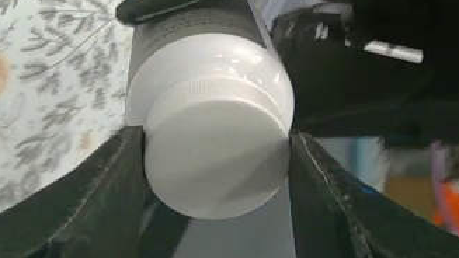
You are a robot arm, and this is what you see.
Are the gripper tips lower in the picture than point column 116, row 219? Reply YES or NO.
NO.
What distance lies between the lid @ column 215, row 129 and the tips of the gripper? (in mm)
That's about 11 millimeters.
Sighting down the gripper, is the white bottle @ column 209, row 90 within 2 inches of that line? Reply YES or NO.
YES
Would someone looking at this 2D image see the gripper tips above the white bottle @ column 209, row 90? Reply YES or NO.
NO.
